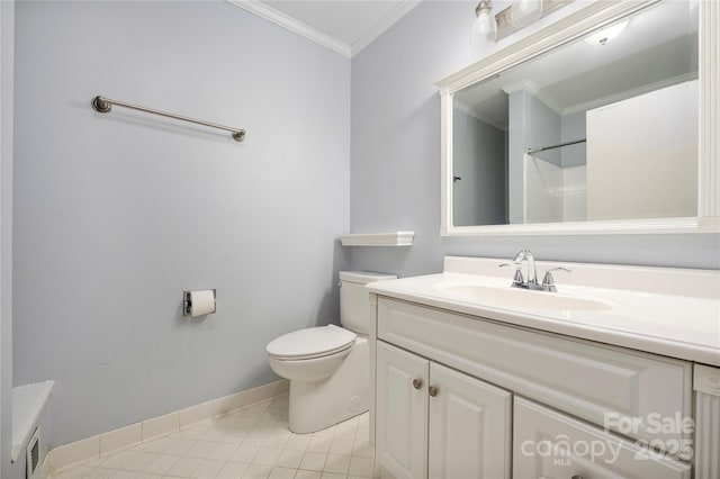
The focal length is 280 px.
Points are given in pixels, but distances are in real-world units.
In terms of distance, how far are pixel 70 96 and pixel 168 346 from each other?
119 cm

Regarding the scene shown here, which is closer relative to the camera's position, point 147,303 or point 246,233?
point 147,303

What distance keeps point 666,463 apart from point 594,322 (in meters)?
0.24

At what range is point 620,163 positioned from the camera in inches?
37.4

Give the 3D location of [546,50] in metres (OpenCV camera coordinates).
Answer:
(0.72, -0.74, 1.10)

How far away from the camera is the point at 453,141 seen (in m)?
1.42

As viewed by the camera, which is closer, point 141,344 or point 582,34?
point 582,34

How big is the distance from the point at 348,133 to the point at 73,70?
1426mm

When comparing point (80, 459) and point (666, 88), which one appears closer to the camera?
point (666, 88)

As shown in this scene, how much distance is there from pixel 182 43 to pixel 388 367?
1.83 metres

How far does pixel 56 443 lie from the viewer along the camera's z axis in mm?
1170

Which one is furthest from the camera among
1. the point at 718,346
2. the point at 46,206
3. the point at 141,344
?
the point at 141,344

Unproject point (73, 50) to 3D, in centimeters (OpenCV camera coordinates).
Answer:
(-121, -80, 120)

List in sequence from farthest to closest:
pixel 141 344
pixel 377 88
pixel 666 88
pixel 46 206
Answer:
pixel 377 88, pixel 141 344, pixel 46 206, pixel 666 88

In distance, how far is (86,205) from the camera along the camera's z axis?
1224mm

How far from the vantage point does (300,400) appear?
1417 mm

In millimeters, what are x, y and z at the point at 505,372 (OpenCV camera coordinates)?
(361, 330, 703)

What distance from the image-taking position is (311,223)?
1904mm

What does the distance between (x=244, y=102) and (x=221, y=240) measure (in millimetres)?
805

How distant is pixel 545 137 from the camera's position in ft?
3.68

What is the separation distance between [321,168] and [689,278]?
1.76 meters

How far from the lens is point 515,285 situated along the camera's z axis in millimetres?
1028

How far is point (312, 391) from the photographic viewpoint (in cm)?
143
